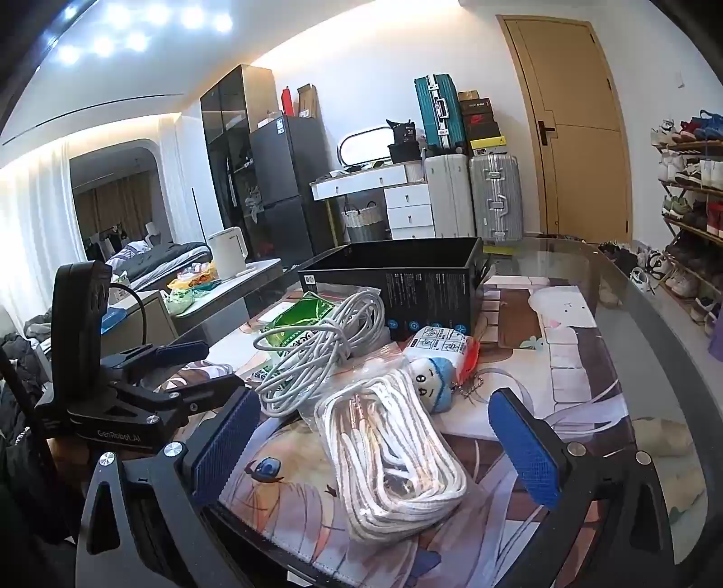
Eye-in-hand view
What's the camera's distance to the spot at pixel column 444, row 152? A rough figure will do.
1670 millimetres
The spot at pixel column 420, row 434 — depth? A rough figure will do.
126 millimetres
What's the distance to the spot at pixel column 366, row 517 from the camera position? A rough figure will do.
97 millimetres
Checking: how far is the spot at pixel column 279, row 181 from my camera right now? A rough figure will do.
2222 millimetres
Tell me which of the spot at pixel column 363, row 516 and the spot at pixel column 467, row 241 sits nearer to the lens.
the spot at pixel column 363, row 516
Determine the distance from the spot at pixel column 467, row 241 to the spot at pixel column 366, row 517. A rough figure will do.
293 millimetres
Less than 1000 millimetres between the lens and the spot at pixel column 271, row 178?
no
